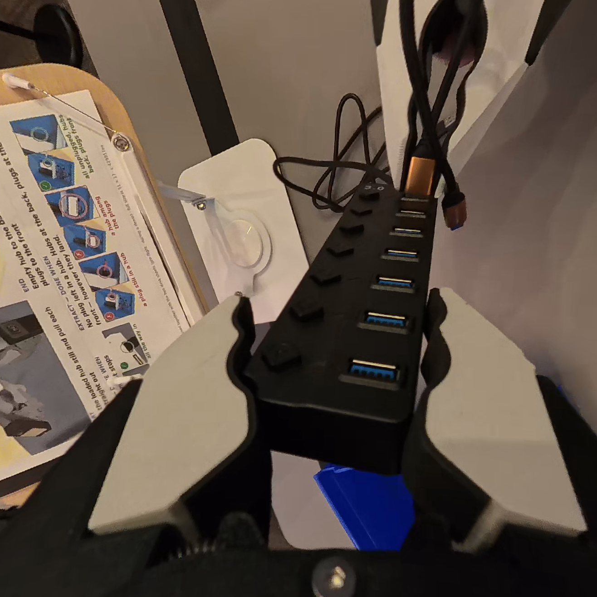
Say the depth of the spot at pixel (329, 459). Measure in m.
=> 0.088 m
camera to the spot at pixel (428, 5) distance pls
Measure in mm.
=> 164 mm
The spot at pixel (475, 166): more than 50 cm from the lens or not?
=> no
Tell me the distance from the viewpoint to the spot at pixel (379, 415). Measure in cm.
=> 7.8 cm
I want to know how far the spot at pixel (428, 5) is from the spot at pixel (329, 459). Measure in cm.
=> 19.0 cm
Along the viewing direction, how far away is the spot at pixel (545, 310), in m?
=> 0.355 m
